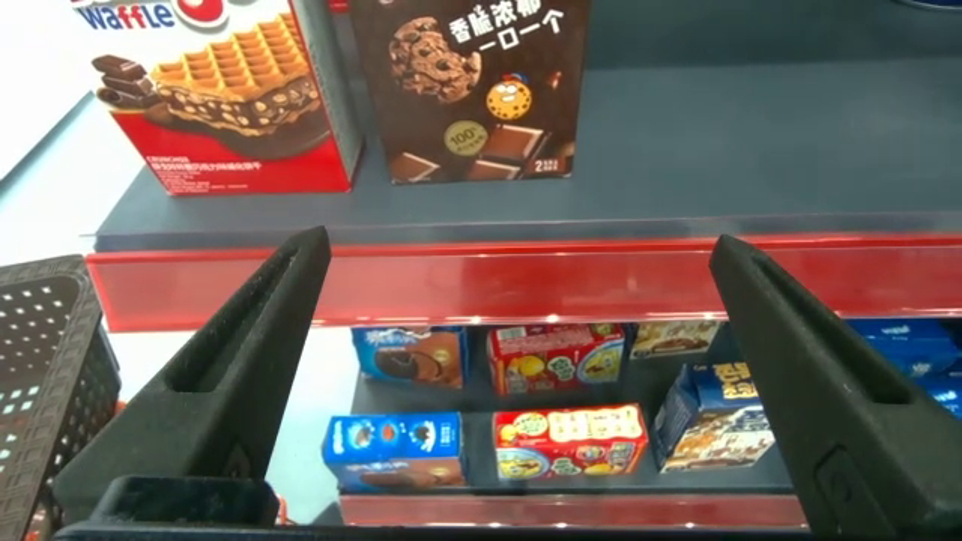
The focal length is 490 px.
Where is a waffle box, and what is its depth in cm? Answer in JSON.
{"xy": [586, 441], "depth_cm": 44.9}
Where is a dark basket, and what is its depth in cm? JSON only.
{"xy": [57, 365], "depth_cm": 23.7}
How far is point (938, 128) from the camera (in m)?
0.245
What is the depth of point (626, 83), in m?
0.277
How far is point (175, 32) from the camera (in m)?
0.170
